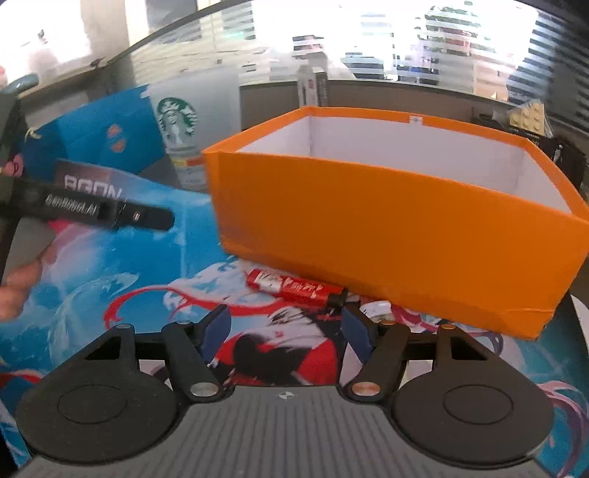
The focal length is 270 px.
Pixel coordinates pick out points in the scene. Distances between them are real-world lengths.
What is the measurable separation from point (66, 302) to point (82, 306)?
32mm

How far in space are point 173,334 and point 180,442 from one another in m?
0.05

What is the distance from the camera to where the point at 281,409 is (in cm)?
5.0

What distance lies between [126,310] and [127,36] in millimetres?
937

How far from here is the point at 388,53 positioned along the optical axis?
14.25 inches

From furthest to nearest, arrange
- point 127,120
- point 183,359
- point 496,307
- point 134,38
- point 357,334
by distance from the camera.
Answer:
point 134,38
point 127,120
point 496,307
point 357,334
point 183,359

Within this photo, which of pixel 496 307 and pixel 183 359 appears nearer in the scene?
pixel 183 359

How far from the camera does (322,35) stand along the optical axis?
39.5 centimetres

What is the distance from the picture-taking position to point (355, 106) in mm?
442

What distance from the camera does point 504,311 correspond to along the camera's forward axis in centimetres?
13.5

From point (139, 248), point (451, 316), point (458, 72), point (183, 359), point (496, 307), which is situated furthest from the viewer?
point (458, 72)

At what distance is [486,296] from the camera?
137mm

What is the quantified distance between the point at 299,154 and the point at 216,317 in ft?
0.91

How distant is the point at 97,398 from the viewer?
0.04 m

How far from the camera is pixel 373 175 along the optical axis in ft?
0.46

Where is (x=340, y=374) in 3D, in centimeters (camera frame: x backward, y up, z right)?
(-15.3, -8.0, 3.4)

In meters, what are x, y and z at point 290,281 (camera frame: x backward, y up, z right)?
(-0.209, -0.029, 0.005)

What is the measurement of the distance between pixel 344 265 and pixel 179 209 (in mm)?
255

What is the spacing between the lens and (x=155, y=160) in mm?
583

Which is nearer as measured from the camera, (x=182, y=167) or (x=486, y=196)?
(x=486, y=196)

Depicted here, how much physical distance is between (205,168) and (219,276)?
95mm

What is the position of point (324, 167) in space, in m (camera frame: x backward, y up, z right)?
(-0.153, 0.044, 0.023)

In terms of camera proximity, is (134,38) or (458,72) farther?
(134,38)
